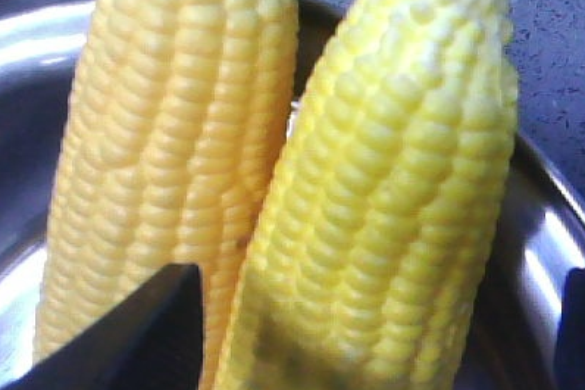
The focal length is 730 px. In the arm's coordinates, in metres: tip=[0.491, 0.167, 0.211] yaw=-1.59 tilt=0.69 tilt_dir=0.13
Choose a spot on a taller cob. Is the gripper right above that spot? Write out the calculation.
Taller cob: at (182, 86)
Going straight down, the gripper lands at: (393, 328)
Offset right in the image: about -0.039 m
Offset up in the image: about 0.042 m
Image right, in the arm's axes = (cos(yaw), sin(yaw)) = (cos(-1.59), sin(-1.59)) = (-0.019, -1.000)
Image up, in the arm's axes = (-sin(yaw), cos(yaw)) = (1.000, -0.019)
Move = offset right * image right + offset up * image up = -0.039 * (-0.019, -1.000) + 0.042 * (1.000, -0.019) = (0.043, 0.038) m
Goal = tip + move = (0.491, 0.167) + (0.043, 0.038) = (0.534, 0.205) m
Distance to move = sqrt(0.043^2 + 0.038^2) = 0.057 m
Lined up (within 0.02 m)? 0.057 >= 0.02, so no
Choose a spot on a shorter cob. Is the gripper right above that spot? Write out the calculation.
Shorter cob: at (372, 245)
Going straight down, the gripper lands at: (393, 328)
Offset right in the image: about -0.002 m
Offset up in the image: about 0.013 m
Image right, in the arm's axes = (cos(yaw), sin(yaw)) = (cos(-1.59), sin(-1.59)) = (-0.019, -1.000)
Image up, in the arm's axes = (-sin(yaw), cos(yaw)) = (1.000, -0.019)
Move = offset right * image right + offset up * image up = -0.002 * (-0.019, -1.000) + 0.013 * (1.000, -0.019) = (0.013, 0.002) m
Goal = tip + move = (0.491, 0.167) + (0.013, 0.002) = (0.504, 0.169) m
Distance to move = sqrt(0.013^2 + 0.002^2) = 0.013 m
Lined up (within 0.02 m)? 0.013 < 0.02, so yes
